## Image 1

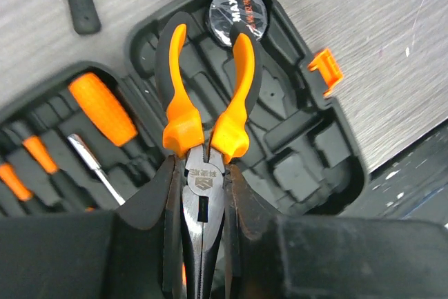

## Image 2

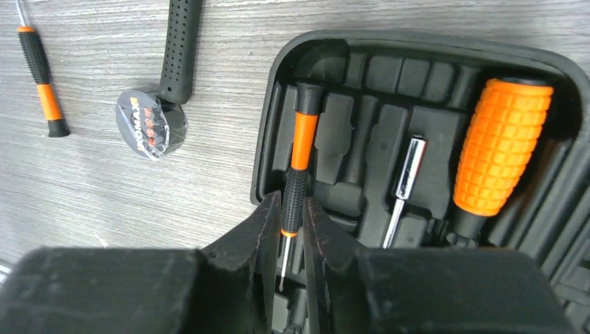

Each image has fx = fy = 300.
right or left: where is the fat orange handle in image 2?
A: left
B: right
B
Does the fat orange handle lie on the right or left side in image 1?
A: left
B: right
A
